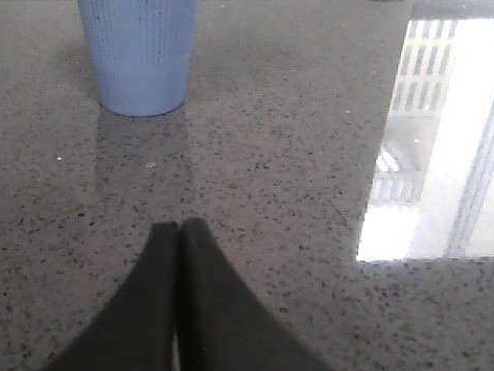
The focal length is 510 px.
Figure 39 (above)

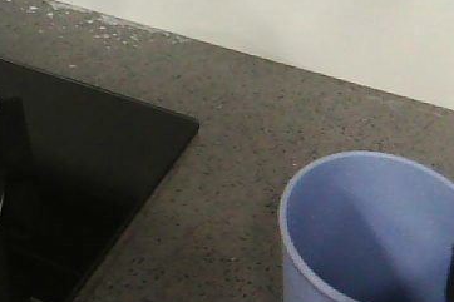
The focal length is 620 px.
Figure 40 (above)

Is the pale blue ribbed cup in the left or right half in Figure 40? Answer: Right
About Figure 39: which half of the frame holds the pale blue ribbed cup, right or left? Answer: Left
